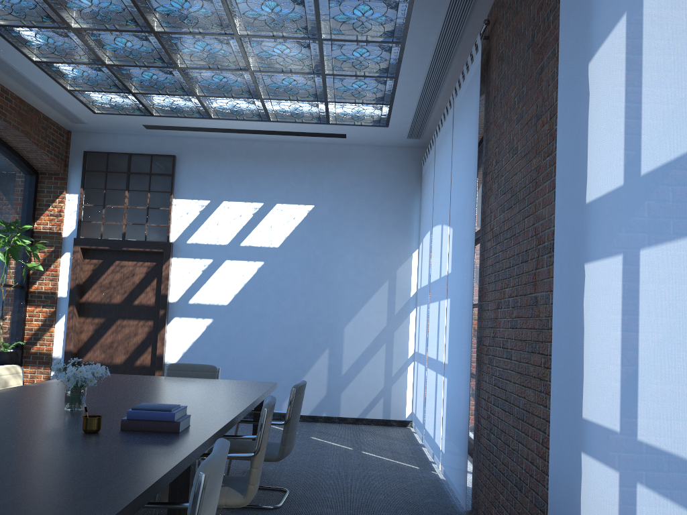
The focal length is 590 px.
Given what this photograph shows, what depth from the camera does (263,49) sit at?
577cm

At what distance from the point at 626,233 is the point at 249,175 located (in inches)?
279

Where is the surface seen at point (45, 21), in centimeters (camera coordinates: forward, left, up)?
(543, 272, 237)

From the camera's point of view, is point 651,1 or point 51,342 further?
point 51,342

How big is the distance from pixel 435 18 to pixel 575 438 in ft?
12.6

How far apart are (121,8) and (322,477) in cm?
449

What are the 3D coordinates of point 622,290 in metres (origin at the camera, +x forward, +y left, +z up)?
(2.08, -0.97, -0.03)

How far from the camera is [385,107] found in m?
7.15

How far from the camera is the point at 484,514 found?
4219 mm

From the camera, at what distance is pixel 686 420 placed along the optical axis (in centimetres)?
165

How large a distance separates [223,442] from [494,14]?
397cm

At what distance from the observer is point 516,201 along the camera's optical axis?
3778 mm

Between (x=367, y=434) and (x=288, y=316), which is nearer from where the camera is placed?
(x=367, y=434)

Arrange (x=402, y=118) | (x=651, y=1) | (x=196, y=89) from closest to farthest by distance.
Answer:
(x=651, y=1), (x=196, y=89), (x=402, y=118)

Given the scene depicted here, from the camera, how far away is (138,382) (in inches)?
200

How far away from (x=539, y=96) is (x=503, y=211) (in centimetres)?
90

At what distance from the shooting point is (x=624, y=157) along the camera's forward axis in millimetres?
2112

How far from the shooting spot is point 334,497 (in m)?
4.79

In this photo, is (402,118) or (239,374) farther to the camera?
(239,374)

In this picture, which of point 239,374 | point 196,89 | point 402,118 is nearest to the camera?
point 196,89

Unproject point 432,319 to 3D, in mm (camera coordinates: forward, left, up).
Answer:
(6759, -1011, -436)

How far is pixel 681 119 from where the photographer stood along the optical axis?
175 centimetres

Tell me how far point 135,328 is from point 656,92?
7831 millimetres
